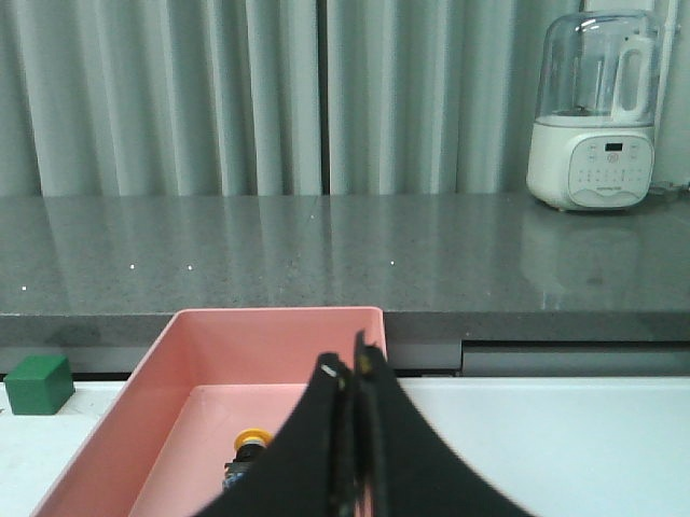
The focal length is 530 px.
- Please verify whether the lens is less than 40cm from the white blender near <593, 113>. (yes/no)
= No
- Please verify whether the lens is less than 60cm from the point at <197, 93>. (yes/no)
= No
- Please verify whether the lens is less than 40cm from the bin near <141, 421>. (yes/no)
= No
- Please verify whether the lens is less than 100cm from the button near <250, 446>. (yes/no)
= Yes
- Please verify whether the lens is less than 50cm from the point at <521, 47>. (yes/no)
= No
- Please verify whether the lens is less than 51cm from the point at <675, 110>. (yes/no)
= No
